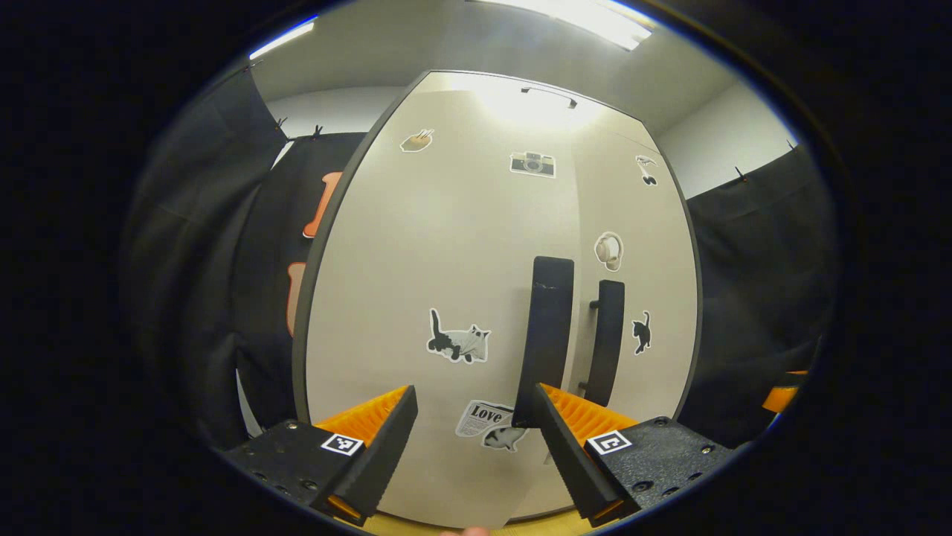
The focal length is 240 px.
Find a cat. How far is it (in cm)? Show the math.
Position in the image: (457, 345)
Endpoints: (431, 331), (488, 353)
Size in the image = √((488 − 431)² + (353 − 331)²) = 61 px
Physical size ≈ 5.4 cm
Distance from the camera = focal length × physical size ÷ size in the image = 240 × 5.4 ÷ 61 = 21.2 cm
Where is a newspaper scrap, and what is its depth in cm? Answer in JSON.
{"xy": [486, 420], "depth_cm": 18.1}
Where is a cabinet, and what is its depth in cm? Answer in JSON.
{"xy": [476, 222], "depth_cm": 23.0}
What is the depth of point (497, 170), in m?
0.25
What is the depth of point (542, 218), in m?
0.24
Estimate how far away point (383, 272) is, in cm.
20.7
